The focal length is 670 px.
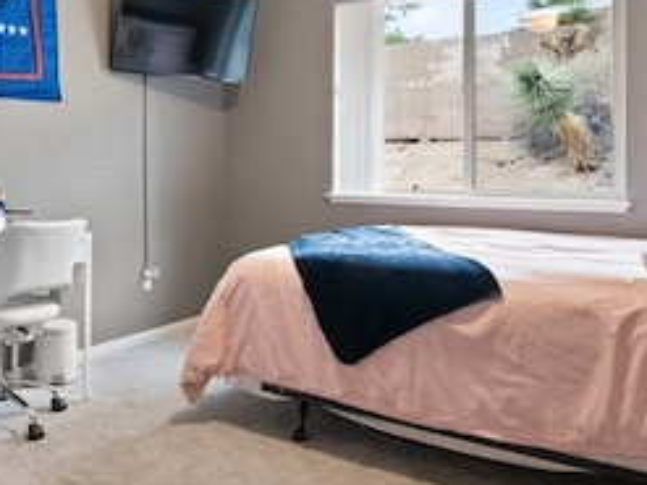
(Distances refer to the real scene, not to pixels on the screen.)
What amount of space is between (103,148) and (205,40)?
0.98 metres

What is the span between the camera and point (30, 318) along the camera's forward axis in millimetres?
2624

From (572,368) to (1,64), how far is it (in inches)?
110

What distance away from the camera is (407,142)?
4.44 meters

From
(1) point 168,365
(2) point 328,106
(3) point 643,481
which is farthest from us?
(2) point 328,106

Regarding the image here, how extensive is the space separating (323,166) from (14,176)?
2.04m

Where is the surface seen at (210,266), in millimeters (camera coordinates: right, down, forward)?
(-845, 151, 4762)

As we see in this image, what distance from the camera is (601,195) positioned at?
3.92m

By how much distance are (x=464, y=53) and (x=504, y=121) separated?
0.46m

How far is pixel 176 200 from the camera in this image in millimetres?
4393

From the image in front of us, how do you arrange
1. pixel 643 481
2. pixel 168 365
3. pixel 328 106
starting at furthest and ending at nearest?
1. pixel 328 106
2. pixel 168 365
3. pixel 643 481

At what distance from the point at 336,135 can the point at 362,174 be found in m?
0.32

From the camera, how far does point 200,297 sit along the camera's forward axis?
4.68 m

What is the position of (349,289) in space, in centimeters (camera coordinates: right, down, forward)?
(7, 16, 264)

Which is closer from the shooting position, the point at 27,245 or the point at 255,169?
the point at 27,245

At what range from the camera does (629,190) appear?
3764mm

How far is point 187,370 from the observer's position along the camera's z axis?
286 centimetres

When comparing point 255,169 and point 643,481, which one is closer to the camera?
point 643,481

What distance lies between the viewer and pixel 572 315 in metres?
2.33

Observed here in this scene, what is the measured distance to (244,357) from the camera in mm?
2837

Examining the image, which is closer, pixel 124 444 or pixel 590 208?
pixel 124 444

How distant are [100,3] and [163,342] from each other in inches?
83.0

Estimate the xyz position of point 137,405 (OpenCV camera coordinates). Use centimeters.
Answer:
(-89, 74, 310)
